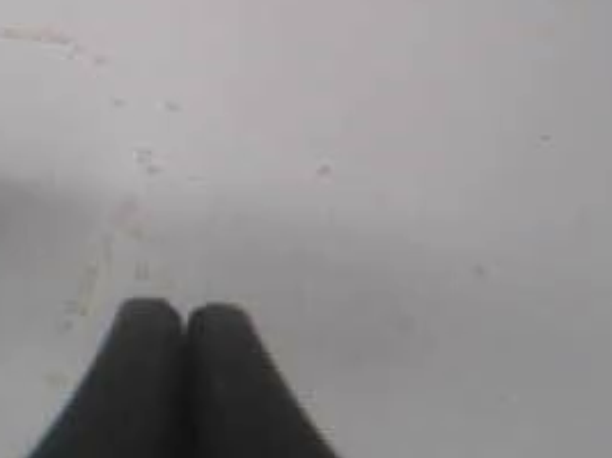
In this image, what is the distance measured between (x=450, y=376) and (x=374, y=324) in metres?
0.03

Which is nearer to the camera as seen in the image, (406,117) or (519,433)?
(519,433)

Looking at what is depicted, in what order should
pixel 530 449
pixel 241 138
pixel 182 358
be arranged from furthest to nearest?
pixel 241 138
pixel 530 449
pixel 182 358

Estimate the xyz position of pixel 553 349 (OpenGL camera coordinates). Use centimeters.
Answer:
(7.7, -3.7, -37.5)

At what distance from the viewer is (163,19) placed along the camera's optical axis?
0.49 m

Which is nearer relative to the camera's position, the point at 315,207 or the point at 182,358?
the point at 182,358

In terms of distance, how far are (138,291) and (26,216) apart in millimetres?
52

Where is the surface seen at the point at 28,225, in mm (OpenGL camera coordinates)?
(-95, 1, -383)

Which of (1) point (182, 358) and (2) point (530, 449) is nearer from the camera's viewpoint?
(1) point (182, 358)

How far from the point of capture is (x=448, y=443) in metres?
0.34

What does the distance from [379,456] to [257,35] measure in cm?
21.7

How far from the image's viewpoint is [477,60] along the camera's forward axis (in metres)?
0.50

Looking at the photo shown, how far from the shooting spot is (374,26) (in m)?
0.51

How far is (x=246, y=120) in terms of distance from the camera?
1.452 feet

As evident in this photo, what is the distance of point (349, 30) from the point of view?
1.648ft

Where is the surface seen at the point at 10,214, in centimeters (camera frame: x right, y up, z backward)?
(-10.2, 0.5, -38.5)

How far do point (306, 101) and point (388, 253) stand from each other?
0.09 m

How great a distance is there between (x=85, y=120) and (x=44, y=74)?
0.04m

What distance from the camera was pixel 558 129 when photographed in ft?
1.53

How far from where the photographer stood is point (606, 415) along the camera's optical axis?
0.36 metres

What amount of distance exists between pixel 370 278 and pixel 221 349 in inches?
10.97

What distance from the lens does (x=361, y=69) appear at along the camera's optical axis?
0.48m

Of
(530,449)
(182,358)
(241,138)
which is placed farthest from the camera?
(241,138)
